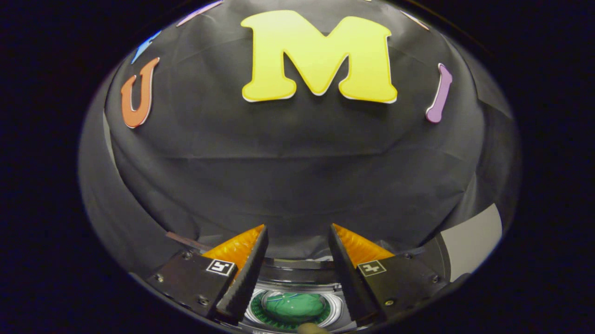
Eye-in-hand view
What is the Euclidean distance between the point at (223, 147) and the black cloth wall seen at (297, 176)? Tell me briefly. Best guess: 229mm.
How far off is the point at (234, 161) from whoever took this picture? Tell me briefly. About 392mm.
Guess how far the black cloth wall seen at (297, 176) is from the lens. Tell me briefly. Approximately 432mm.
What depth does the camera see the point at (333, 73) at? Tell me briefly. The point at (333, 73) sits about 251mm away.
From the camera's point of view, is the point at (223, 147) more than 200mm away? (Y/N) Y
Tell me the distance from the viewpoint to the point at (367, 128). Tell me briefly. It's 345mm away.
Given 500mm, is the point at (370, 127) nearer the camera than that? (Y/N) Y
